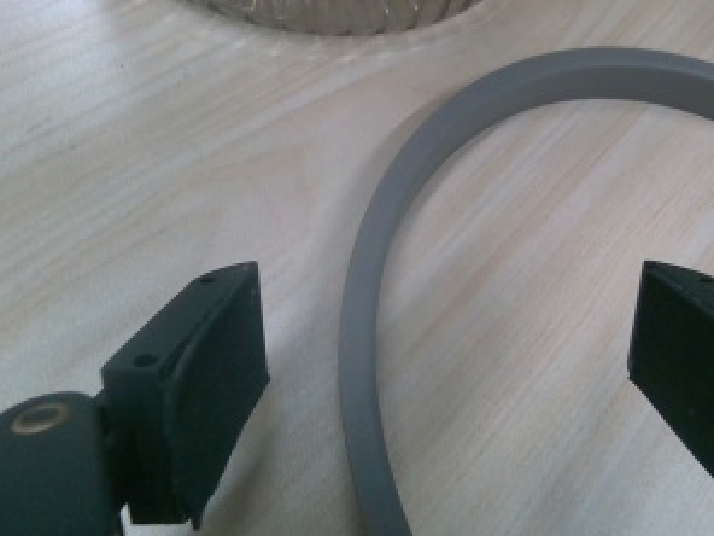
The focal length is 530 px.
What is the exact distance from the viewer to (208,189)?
0.460 feet

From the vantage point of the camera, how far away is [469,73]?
0.171m

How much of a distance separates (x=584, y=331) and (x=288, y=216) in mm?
86

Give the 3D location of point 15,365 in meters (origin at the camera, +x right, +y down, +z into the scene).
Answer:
(-0.072, 0.021, 0.117)

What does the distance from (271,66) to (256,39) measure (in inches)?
0.44

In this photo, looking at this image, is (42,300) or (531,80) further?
(531,80)

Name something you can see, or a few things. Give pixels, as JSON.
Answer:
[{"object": "flat grey plastic ring", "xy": [367, 334]}]

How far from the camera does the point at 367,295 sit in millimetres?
127

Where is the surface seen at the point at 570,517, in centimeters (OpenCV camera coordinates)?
(5.0, 5.8, 11.8)

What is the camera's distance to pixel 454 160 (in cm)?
15.5

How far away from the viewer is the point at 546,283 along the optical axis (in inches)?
5.59

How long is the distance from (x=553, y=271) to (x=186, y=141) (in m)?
0.107

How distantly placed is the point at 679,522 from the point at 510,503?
43mm

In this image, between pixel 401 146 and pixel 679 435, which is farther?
pixel 401 146

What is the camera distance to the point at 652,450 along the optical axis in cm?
12.7

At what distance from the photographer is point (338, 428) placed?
4.72 inches

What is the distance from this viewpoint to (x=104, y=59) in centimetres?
15.2

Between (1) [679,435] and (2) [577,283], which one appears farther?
(2) [577,283]
